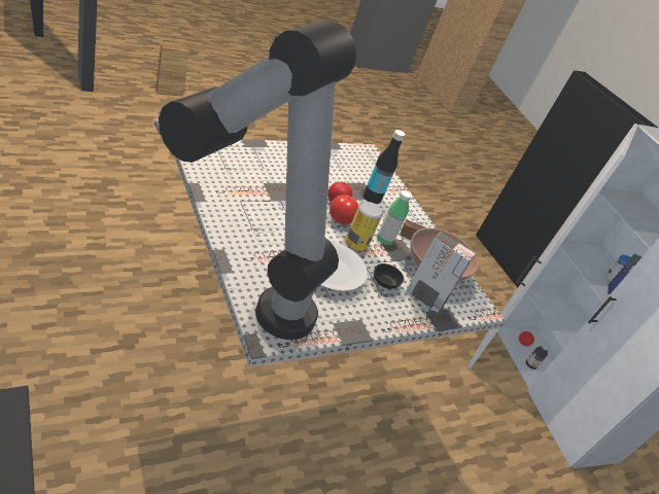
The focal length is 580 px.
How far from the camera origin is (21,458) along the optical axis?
113.7cm

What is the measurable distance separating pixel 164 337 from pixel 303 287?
1155 mm

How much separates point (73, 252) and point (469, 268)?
1567mm

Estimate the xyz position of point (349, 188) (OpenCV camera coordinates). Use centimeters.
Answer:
(5.7, -16.5, 165.4)

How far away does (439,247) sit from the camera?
4.526 ft

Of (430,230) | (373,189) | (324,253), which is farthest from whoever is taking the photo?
(373,189)

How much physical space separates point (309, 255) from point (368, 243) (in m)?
0.425

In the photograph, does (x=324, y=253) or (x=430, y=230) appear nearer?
(x=324, y=253)

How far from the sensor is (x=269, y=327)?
1238 mm

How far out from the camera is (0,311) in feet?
6.600

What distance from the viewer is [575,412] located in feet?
7.287

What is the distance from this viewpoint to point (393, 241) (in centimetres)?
161.5

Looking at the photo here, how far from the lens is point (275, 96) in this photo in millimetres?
965

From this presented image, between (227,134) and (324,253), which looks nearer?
(227,134)

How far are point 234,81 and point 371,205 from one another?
628 millimetres

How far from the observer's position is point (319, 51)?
2.983ft

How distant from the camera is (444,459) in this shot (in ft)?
6.866

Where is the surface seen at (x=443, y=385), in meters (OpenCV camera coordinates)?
(0.459, 0.559, 2.355)

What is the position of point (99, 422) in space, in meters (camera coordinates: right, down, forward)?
(-0.718, 0.548, 1.821)

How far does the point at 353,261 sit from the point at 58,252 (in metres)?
1.372

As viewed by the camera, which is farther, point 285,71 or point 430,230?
point 430,230

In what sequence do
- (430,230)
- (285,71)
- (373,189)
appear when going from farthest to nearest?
(373,189) > (430,230) > (285,71)

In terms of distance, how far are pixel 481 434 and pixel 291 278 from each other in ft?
4.641
